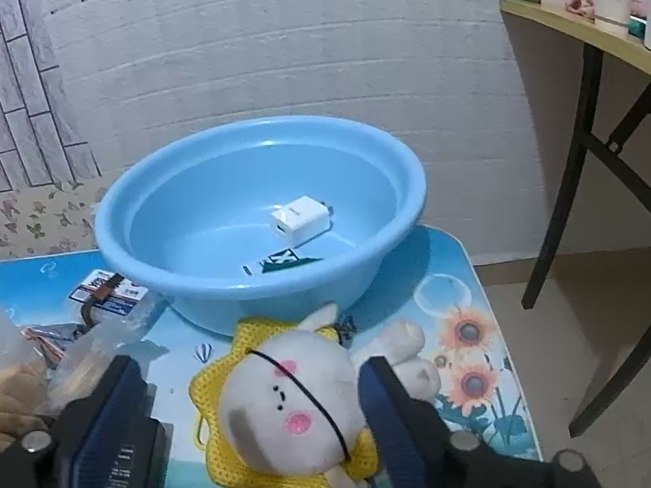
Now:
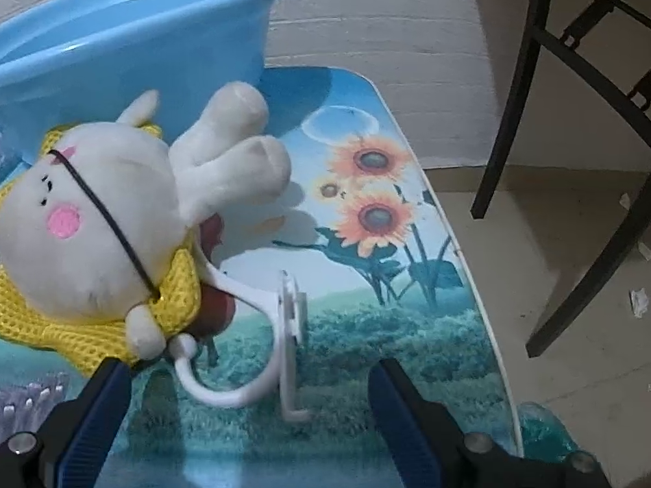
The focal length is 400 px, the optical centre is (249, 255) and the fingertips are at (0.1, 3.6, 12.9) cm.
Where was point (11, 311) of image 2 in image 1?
[226, 466]
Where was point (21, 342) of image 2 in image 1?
[234, 487]
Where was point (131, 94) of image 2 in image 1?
[309, 302]
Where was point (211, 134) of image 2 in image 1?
[389, 355]
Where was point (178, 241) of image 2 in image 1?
[362, 424]
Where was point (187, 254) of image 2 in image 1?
[368, 432]
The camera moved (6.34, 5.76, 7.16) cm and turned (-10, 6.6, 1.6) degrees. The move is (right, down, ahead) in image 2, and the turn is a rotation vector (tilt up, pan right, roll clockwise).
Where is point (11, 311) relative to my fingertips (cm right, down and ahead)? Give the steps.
In image 1: (226, 466)
Lens distortion: too large to triangulate
Depth ≈ 13.5 cm
Right of the camera ≈ -9.3 cm
Down from the camera ≈ 2.2 cm
From the fingertips = (right, down, depth) - fingertips = (-9.3, 2.2, 13.5) - (0.1, 3.6, 12.9) = (-9.4, -1.4, 0.6) cm
Would the fingertips close on that exact spot? no
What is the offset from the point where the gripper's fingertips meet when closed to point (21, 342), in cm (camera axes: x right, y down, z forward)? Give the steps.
In image 1: (234, 487)
Lens distortion: too large to triangulate
Depth ≈ 13.5 cm
Right of the camera ≈ -8.9 cm
Down from the camera ≈ 3.4 cm
From the fingertips = (right, down, depth) - fingertips = (-8.9, 3.4, 13.5) - (0.1, 3.6, 12.9) = (-9.0, -0.2, 0.6) cm
Would the fingertips close on that exact spot? no
